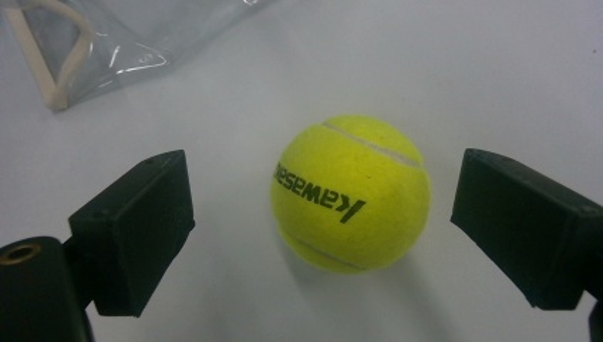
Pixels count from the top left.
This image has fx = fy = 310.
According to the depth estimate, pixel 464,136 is 0.170 m from the camera.
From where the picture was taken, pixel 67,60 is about 0.183 m away.
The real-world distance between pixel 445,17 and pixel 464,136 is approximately 0.081 m.
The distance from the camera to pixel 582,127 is 0.164 m.
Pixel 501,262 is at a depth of 0.082 m.
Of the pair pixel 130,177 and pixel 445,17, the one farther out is pixel 445,17.
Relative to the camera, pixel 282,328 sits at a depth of 0.151 m.
